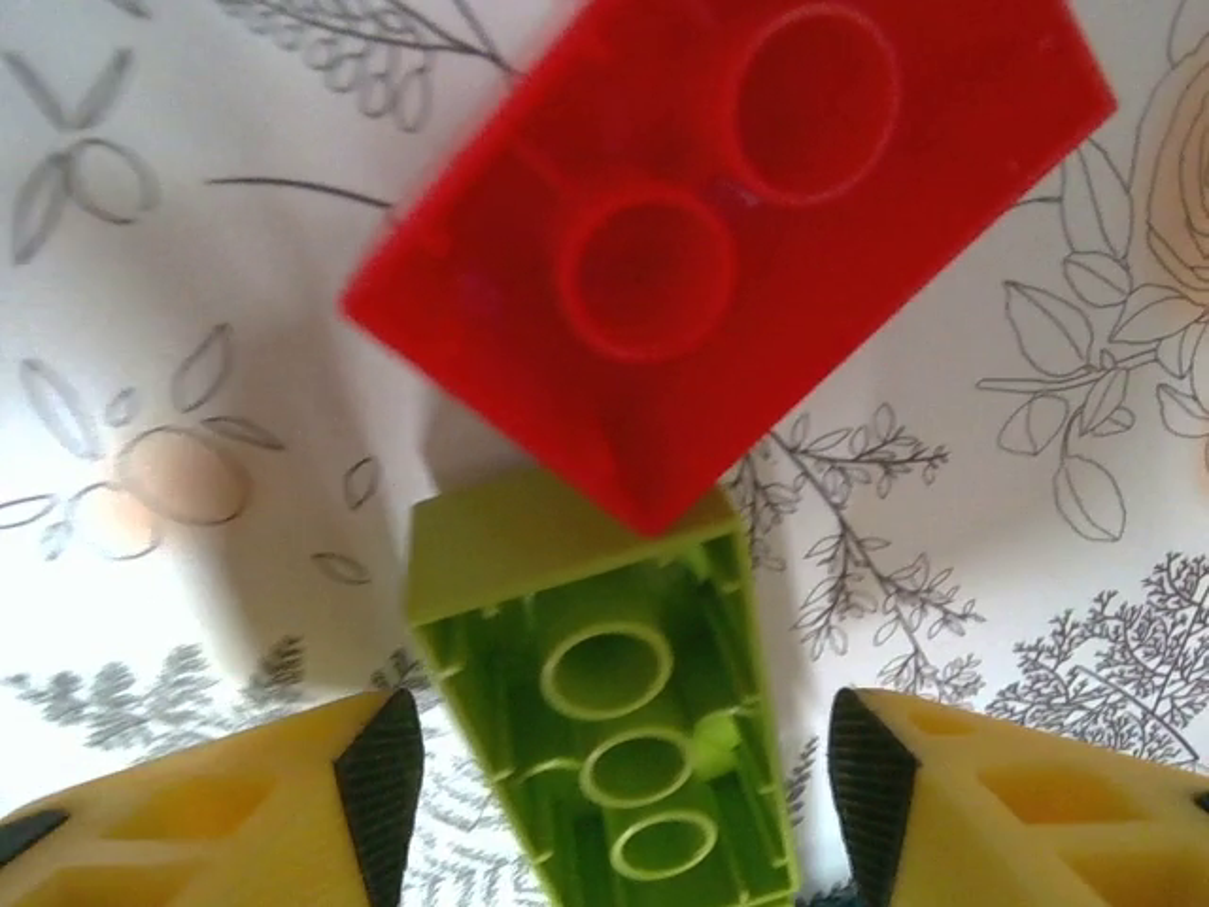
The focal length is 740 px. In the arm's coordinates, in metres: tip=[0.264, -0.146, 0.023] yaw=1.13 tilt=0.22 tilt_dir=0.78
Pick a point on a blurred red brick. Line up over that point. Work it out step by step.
Blurred red brick: pixel (728, 248)
Spot straight below the gripper: (625, 724)
Offset right in the image ≈ 0.007 m
Offset up in the image ≈ 0.063 m
Image right, in the arm's axes = (cos(yaw), sin(yaw)) = (cos(1.13), sin(1.13)) = (0.427, 0.904)
Image up, in the arm's axes = (-sin(yaw), cos(yaw)) = (-0.904, 0.427)
Move = offset right * image right + offset up * image up = 0.007 * (0.427, 0.904) + 0.063 * (-0.904, 0.427) = (-0.054, 0.033) m
Goal = tip + move = (0.264, -0.146) + (-0.054, 0.033) = (0.210, -0.113) m
Length of the move = sqrt((-0.054)^2 + 0.033^2) = 0.063 m
Lined up to begin with (within 0.02 m)? 0.063 >= 0.02, so no
